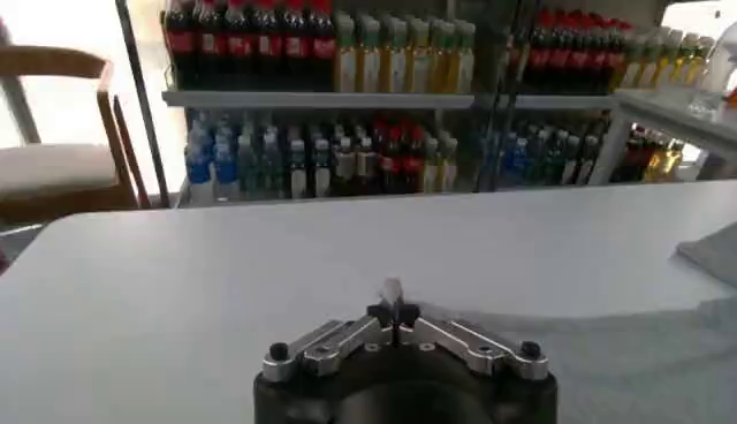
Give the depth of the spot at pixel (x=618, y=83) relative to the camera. Approximately 130.0 cm
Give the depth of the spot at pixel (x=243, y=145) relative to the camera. Approximately 107.5 cm
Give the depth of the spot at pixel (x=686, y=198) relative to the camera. Approximately 47.5 cm
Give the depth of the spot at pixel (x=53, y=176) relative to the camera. Approximately 102.8 cm
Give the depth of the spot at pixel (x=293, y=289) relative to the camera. Approximately 28.9 cm
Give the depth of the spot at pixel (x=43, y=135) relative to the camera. Approximately 149.9 cm
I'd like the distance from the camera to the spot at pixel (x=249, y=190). Approximately 115.9 cm
